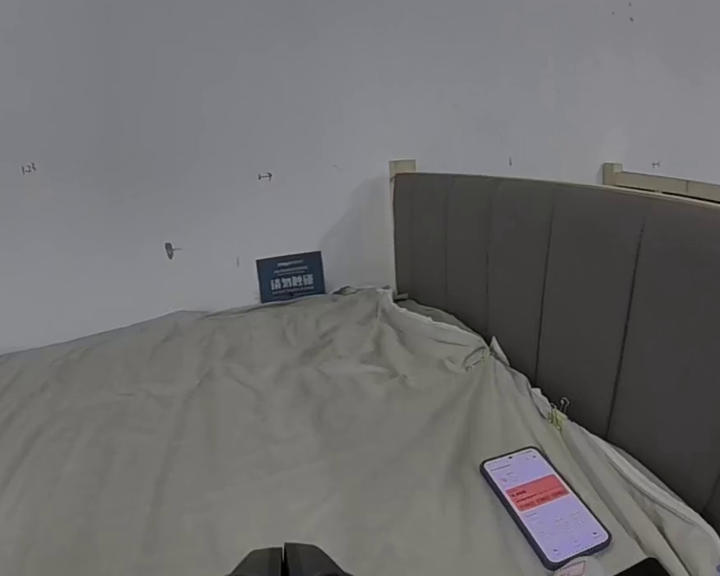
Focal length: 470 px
Q1. What distance is there between the point at column 146, row 188 and the point at column 624, row 87 (meters)?
A1. 1.607

Q2. Tell me the distance from the camera to the point at column 658, row 230. (Unit: meters)
A2. 0.416

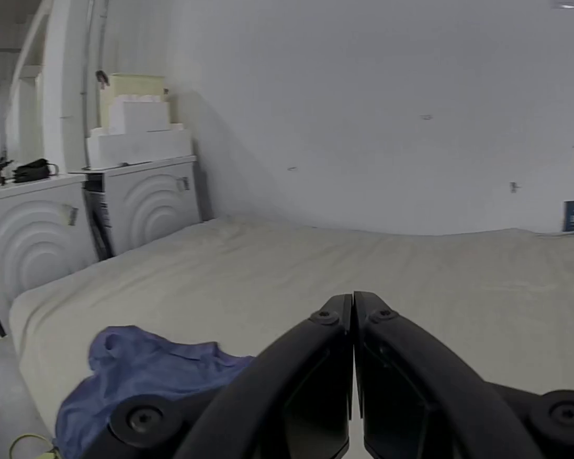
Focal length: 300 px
Q3. What distance is there between the point at column 194, row 147 and the point at column 250, row 162 (meters)?
A3. 0.468

Q4. Tell me the distance from the camera to the point at column 340, row 305. (Unit: meters)
A4. 0.104

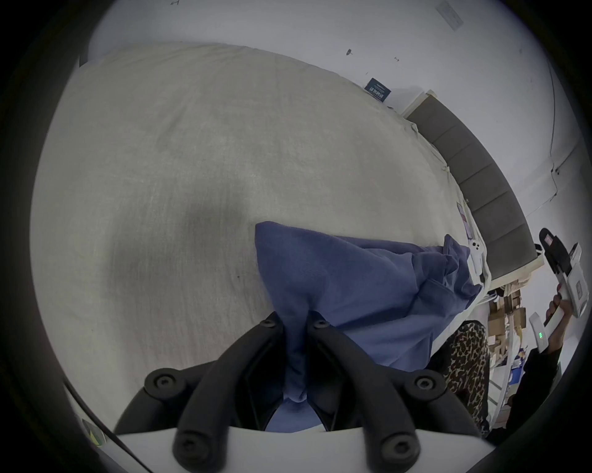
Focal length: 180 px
Q5. What distance is there between the point at column 156, row 186 and the point at column 187, row 174 (meters)?
A5. 0.029

Q6. Tell me the distance from the camera to the point at column 409, row 151. (Unit: meters)
A6. 0.442

